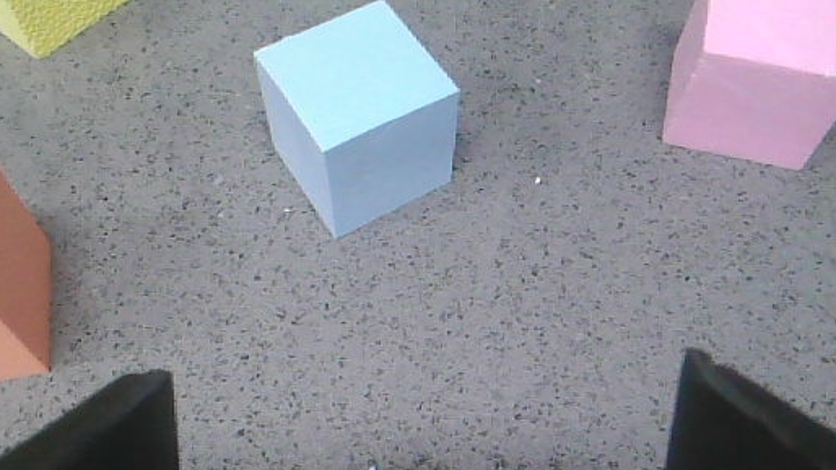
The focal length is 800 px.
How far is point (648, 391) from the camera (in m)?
0.306
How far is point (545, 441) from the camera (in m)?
0.295
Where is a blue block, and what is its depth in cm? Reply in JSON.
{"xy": [361, 104], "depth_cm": 30.1}
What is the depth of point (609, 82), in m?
0.391
